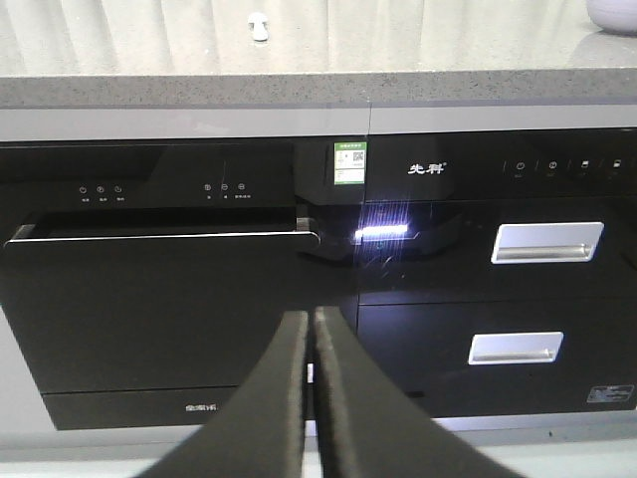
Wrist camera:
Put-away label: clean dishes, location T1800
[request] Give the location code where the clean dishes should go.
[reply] The clean dishes should go to location T1800.
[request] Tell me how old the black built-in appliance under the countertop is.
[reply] I can't tell its age from the photo.
[request] In the actual world, the spot at column 260, row 25 is how far from the point at column 354, row 149, in inches? Reply in plain English.
[reply] I get 12 inches.
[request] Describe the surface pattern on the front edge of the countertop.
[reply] Fine speckles
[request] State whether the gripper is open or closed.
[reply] Closed or nearly closed
